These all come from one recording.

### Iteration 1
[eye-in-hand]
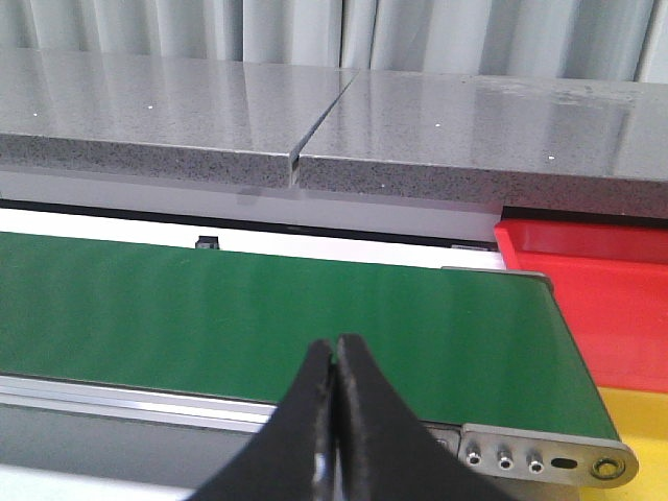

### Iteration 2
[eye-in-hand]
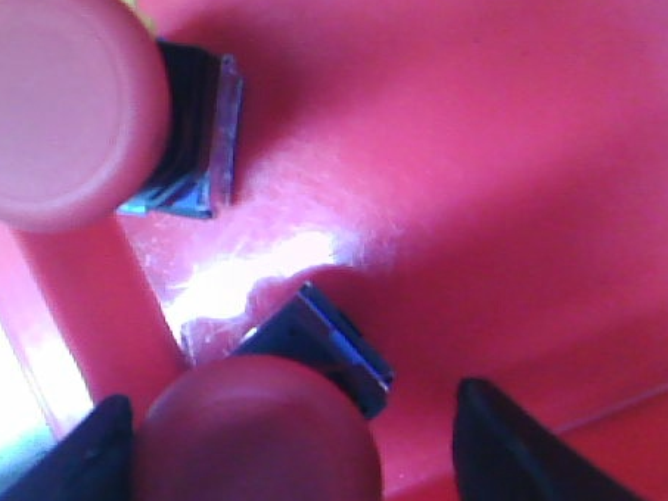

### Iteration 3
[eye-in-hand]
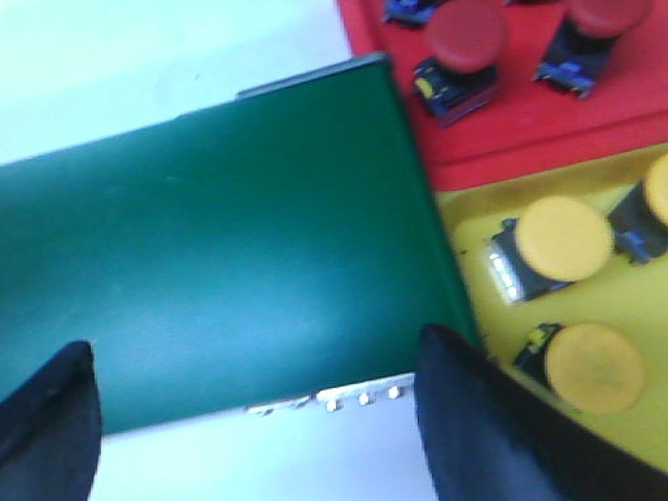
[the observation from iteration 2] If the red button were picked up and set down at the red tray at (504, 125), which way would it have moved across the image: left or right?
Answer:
right
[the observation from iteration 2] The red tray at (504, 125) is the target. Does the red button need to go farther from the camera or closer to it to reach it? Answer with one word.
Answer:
farther
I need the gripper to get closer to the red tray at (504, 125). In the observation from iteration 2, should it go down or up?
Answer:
up
